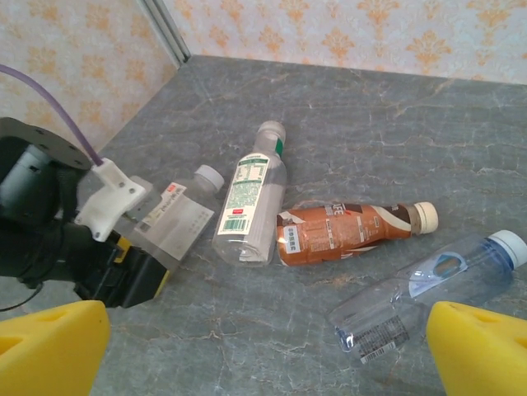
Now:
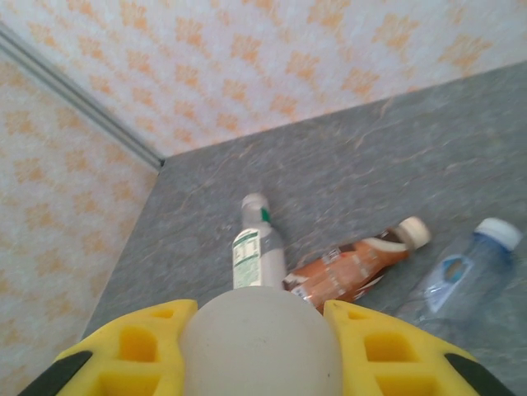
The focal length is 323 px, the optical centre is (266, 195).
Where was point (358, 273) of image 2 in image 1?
[356, 235]
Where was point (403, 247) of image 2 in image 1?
[409, 227]
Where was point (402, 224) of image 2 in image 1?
[415, 206]
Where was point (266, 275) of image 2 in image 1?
[262, 204]
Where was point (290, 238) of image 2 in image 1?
[295, 179]
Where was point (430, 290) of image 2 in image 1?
[416, 276]
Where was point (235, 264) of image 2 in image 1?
[234, 182]
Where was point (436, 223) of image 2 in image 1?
[446, 218]
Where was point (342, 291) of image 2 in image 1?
[333, 246]
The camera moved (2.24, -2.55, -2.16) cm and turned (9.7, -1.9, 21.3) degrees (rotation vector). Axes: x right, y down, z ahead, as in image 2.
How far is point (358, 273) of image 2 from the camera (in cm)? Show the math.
Same point in image 1: (356, 235)
Lens distortion: small
Corrected for the turn = (356, 235) rotated by (-9.7, 1.9, -21.3) degrees = (389, 252)
Disparity in x = 389 − 358 = 31 px
Pixels from centre = 389 − 266 = 123 px
Depth = (focal length × move right − pixels from centre × move ahead) / disparity = (323 × 2.24 − 123 × (-2.16)) / 31 = (723.52 − (-265.68)) / 31 = 989.2 / 31 = 31.9 cm
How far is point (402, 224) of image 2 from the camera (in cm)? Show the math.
Same point in image 1: (415, 206)
Lens distortion: small
Corrected for the turn = (415, 206) rotated by (-9.7, 1.9, -21.3) degrees = (433, 202)
Disparity in x = 433 − 402 = 31 px
Pixels from centre = 433 − 266 = 167 px
Depth = (focal length × move right − pixels from centre × move ahead) / disparity = (323 × 2.24 − 167 × (-2.16)) / 31 = (723.52 − (-360.72)) / 31 = 1084.24 / 31 = 35.0 cm
